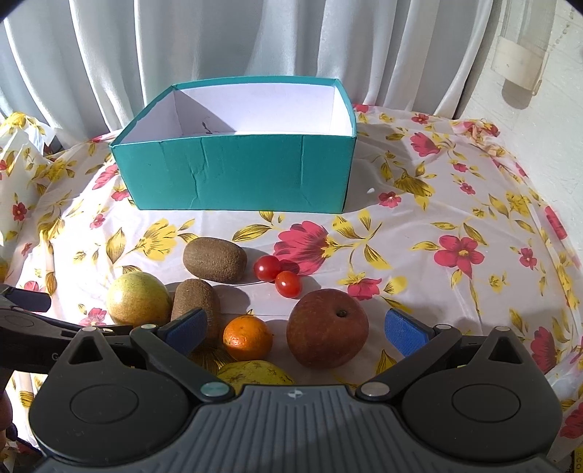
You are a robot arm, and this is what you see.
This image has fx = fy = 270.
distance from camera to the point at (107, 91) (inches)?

14.7in.

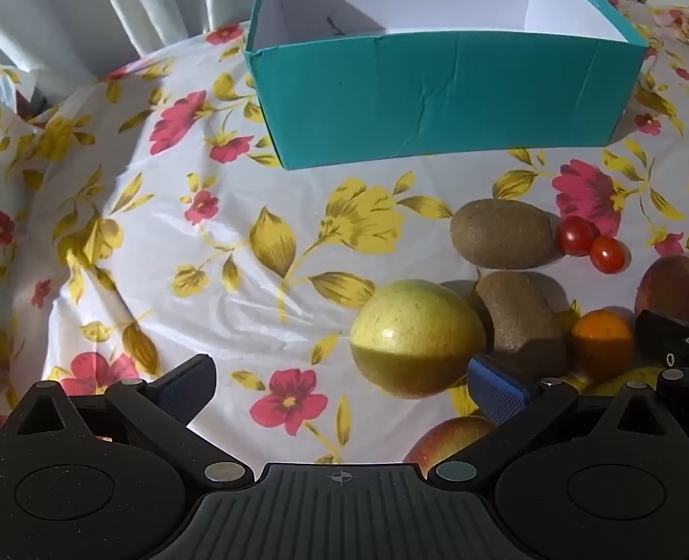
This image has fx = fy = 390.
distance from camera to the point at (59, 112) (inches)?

13.6in.

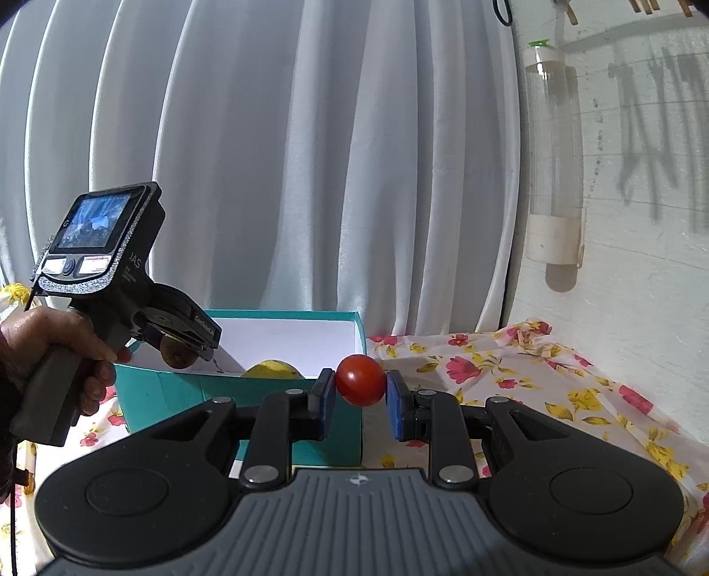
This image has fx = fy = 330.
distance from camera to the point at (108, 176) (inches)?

16.3in.

